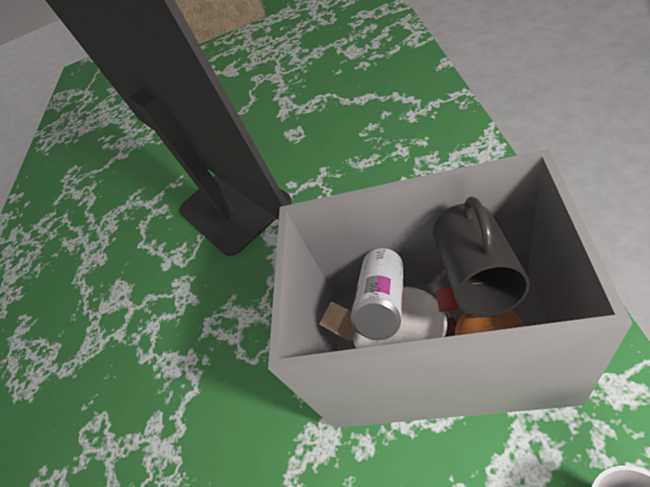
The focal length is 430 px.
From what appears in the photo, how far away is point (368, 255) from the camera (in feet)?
1.829

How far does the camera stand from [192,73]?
44.5cm

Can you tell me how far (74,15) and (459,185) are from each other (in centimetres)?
63.7

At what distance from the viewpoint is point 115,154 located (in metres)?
1.141

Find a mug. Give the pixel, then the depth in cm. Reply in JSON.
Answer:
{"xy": [478, 256], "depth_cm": 42.2}

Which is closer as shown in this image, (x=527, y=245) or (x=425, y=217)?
(x=425, y=217)

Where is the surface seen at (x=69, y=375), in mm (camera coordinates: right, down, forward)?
(-444, 229, 751)

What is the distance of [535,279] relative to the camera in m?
0.581

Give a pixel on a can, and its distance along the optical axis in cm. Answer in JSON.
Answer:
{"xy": [379, 295], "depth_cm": 45.0}

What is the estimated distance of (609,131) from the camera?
1.483 m

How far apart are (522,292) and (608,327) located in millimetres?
103

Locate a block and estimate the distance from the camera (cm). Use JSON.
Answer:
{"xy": [446, 300], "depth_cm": 50.0}

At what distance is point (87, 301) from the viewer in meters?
0.846

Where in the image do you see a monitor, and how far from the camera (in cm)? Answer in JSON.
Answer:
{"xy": [181, 111], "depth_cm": 60.1}

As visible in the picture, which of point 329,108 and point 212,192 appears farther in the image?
point 329,108

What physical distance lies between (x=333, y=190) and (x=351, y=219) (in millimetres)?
306

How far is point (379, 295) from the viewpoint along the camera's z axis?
1.477ft

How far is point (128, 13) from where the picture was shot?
1.498ft

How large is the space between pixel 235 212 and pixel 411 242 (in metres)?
0.414

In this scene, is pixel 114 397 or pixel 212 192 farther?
pixel 212 192

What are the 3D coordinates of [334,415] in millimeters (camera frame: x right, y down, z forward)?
(11, 209, 523)
